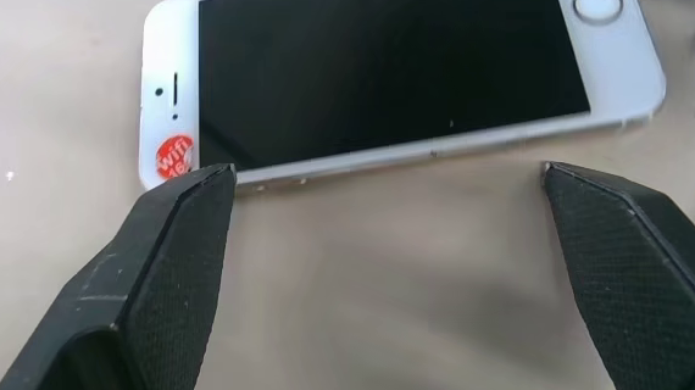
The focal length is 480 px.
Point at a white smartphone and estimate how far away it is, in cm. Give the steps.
Location: (540, 56)
Edge pixels: (142, 95), (639, 8)
Size in the image = √((639 − 142)² + (95 − 8)²) = 505 px
Physical size ≈ 11.9 cm
Distance = focal length × physical size ÷ size in the image = 480 × 11.9 ÷ 505 = 11.3 cm
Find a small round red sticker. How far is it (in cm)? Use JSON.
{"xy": [174, 154], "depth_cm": 11.6}
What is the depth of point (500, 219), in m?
0.100
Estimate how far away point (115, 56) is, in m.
0.137
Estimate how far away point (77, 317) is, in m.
0.055
